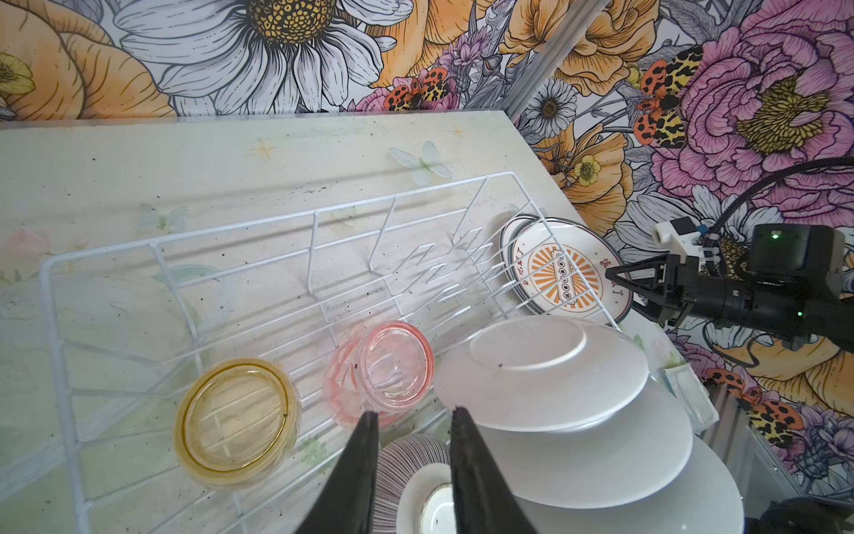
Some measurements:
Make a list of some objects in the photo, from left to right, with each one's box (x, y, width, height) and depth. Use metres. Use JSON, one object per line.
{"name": "white dish rack", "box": [39, 171, 515, 363], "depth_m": 0.262}
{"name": "pink glass cup", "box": [323, 321, 111, 107], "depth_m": 0.221}
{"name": "white plate", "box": [499, 214, 43, 100], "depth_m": 0.514}
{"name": "white plate", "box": [508, 218, 124, 106], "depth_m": 0.509}

